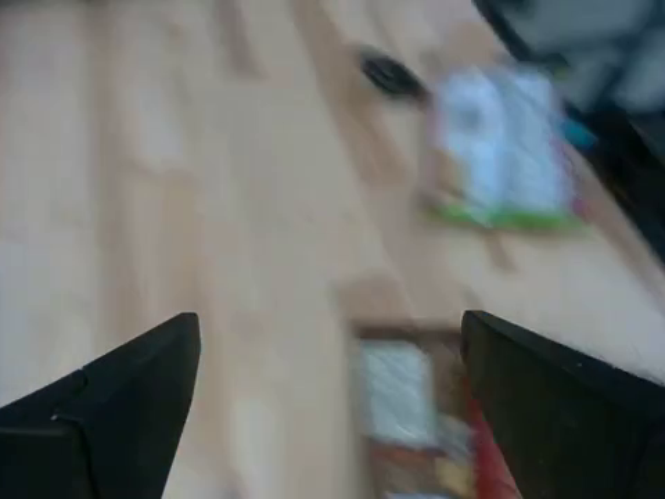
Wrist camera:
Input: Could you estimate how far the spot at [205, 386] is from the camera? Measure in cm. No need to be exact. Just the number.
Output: 30
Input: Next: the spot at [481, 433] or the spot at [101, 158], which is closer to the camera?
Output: spot at [481, 433]
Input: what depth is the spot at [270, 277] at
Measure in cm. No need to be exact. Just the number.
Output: 33
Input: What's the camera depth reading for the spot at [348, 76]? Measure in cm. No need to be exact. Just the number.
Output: 43
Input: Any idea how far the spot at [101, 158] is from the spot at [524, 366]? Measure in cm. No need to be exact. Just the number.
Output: 40
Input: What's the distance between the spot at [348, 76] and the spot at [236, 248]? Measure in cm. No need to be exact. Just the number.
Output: 21
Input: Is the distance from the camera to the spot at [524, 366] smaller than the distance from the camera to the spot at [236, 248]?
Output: Yes.
